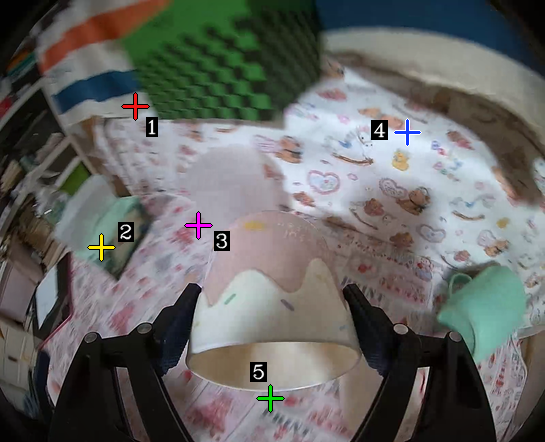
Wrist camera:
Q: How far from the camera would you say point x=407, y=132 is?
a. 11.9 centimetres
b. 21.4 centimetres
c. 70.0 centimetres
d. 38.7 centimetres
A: a
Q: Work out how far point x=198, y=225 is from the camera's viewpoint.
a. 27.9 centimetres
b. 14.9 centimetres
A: a
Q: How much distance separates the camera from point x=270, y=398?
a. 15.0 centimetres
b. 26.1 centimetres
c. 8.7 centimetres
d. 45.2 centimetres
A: a
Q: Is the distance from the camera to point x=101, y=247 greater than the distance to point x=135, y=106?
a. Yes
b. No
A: b
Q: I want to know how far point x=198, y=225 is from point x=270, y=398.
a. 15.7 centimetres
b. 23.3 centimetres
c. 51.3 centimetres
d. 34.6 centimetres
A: b
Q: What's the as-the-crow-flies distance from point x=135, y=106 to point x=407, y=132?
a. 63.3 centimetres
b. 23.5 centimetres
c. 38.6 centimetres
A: c
